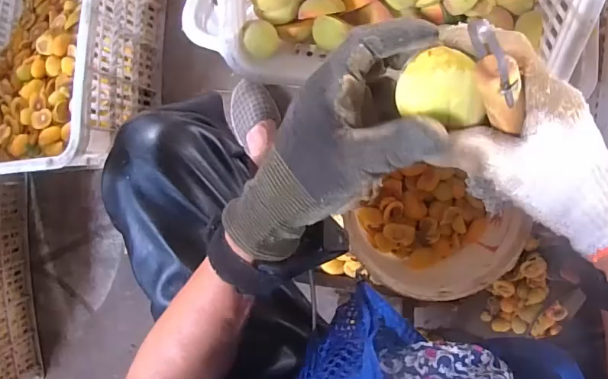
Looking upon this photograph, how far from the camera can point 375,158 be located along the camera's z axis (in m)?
0.254

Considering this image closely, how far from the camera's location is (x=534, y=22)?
0.477m

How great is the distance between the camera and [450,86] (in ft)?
0.794

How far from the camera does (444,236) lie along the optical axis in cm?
72.2

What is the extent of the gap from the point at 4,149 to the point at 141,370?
2.208ft

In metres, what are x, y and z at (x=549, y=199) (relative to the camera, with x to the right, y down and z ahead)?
(0.133, 0.005, 0.233)

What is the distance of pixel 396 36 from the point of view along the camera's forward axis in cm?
25.2

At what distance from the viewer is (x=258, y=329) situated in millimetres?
401

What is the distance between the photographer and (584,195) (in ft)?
0.738

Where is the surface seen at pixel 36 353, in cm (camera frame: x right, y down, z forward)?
(-62.4, 35.2, 89.6)

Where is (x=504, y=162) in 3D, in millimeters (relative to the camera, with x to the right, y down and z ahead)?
(107, -15, 236)

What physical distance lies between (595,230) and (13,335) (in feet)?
3.426

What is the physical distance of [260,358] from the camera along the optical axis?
40.9 centimetres

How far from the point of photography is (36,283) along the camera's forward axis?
90.1 centimetres
